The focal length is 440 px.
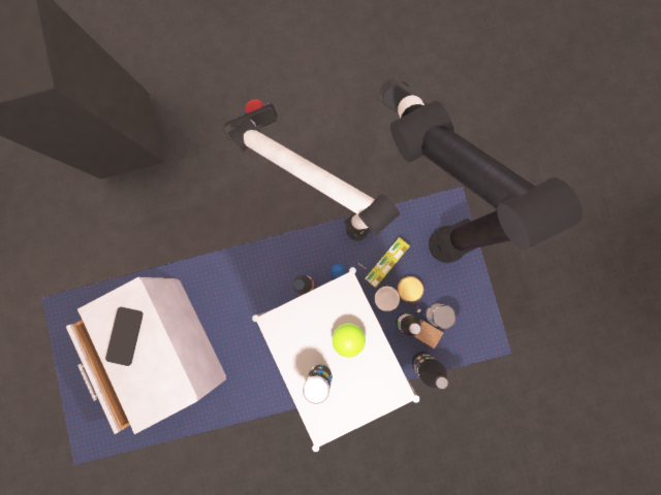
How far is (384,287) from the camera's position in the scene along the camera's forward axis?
1.46 m

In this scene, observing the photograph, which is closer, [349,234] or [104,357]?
[104,357]

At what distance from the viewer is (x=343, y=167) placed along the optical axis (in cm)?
225.5

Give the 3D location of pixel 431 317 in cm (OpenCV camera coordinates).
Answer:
(31.7, 21.9, 138.0)

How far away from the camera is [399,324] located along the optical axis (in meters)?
1.38

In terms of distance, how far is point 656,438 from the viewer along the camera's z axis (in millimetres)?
2072

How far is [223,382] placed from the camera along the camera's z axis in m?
1.48

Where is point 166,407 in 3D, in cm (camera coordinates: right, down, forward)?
(-44.9, 44.0, 120.3)

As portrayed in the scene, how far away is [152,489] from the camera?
7.068ft

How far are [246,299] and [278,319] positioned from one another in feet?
1.76

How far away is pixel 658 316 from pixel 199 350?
2.13 m

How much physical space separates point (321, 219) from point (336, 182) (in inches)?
49.46

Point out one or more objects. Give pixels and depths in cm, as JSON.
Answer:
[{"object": "box", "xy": [429, 334], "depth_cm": 140.5}, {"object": "bottle", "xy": [408, 324], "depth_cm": 129.1}, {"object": "bowl", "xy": [386, 298], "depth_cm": 148.0}]

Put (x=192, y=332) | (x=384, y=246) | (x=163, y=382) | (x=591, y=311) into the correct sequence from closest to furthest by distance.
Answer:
(x=163, y=382)
(x=192, y=332)
(x=384, y=246)
(x=591, y=311)

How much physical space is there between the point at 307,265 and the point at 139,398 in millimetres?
642

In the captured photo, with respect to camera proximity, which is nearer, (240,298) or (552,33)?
(240,298)

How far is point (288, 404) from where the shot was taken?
1.47 metres

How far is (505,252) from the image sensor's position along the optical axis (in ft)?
7.15
